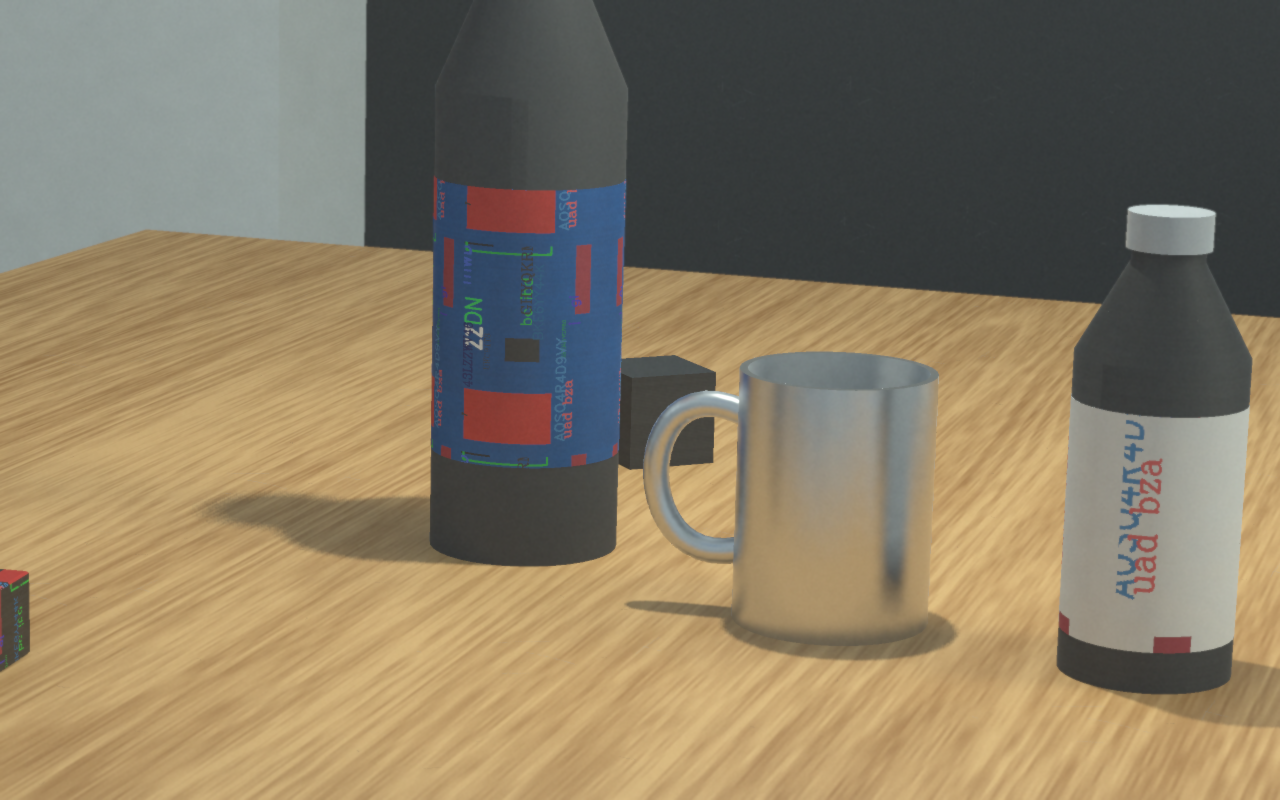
Input: Give me the range from the camera to point (850, 549). Answer in centimetres.
Output: Approximately 113.2 cm.
Input: The mug located at (818, 495) and the bottle located at (1156, 470): distance? Answer in centimetres.
Output: Close to 12.6 cm.
Input: What's the distance from my viewpoint to point (437, 189)? Answer in centimetres.
Output: Looks like 123.2 cm.
Input: Please report the distance between the lens and the mug located at (818, 495). Answer in centimetres.
Output: About 112.9 cm.
